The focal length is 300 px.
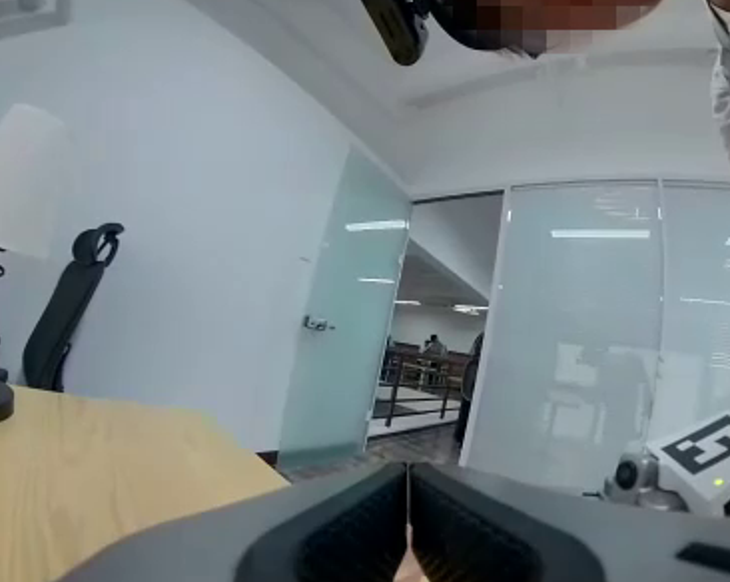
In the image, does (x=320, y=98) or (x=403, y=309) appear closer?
(x=320, y=98)

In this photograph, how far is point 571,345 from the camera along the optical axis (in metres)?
1.51

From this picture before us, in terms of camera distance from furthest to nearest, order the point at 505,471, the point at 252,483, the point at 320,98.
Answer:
the point at 320,98 → the point at 505,471 → the point at 252,483

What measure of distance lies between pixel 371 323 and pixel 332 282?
0.51 meters

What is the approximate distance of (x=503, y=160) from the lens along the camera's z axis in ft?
7.01

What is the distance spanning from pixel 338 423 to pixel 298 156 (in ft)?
6.10

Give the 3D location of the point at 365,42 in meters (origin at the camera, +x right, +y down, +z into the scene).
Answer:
(-0.035, -1.969, 2.044)

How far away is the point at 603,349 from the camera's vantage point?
1382mm

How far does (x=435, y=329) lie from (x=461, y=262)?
3.076 feet

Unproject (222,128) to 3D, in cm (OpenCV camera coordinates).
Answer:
(-73.7, -83.6, 140.7)

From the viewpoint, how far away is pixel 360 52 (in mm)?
2014

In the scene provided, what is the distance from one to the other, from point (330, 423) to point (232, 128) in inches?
77.91

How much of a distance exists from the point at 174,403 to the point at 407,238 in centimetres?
204.3

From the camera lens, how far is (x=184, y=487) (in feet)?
0.87

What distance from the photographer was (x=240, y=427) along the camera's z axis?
63.74 inches

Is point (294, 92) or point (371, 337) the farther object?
point (371, 337)

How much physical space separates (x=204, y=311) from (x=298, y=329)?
588 millimetres

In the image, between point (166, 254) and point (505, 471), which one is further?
point (505, 471)

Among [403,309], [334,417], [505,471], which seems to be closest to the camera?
[505,471]

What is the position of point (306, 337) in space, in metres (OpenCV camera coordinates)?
(-0.381, 0.298, 1.909)

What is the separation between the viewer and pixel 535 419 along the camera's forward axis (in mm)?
1524

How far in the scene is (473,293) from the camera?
3329 millimetres

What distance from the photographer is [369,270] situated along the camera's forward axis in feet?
7.41
